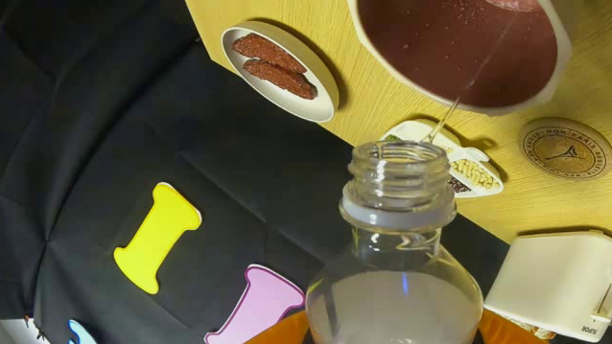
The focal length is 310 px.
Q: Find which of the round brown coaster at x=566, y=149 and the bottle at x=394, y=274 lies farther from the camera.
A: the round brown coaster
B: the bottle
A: A
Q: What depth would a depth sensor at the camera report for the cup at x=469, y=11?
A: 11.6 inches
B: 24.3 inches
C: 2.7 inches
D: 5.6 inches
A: D
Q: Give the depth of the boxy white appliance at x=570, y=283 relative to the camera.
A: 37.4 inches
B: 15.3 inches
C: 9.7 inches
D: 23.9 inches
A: C
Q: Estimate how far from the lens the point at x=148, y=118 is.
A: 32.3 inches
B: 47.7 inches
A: A
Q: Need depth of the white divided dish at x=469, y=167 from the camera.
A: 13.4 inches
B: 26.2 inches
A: A
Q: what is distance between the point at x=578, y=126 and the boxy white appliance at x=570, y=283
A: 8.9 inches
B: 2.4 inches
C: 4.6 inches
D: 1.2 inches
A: A
